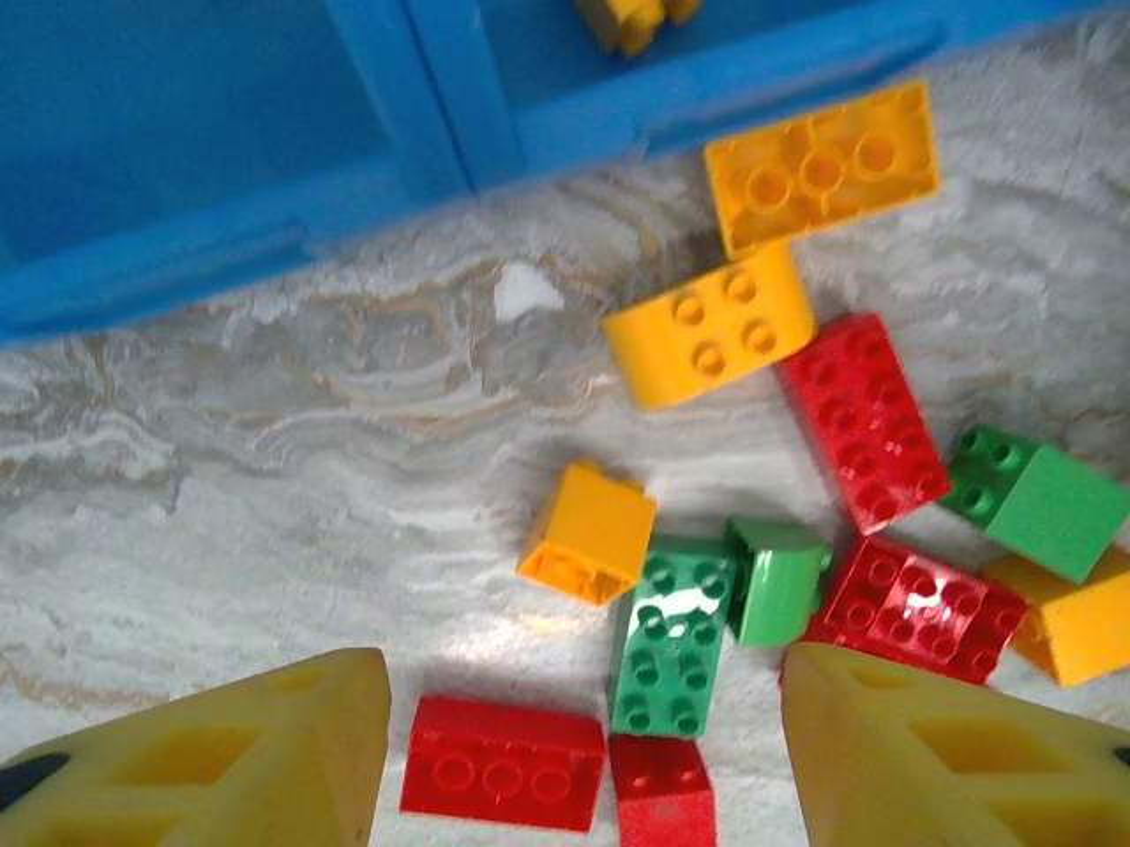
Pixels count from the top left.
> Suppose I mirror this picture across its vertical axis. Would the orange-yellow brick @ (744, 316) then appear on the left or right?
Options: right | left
left
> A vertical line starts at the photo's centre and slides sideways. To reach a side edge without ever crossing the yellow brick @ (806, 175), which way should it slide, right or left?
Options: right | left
left
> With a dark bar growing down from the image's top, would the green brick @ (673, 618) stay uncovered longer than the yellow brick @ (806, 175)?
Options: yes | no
yes
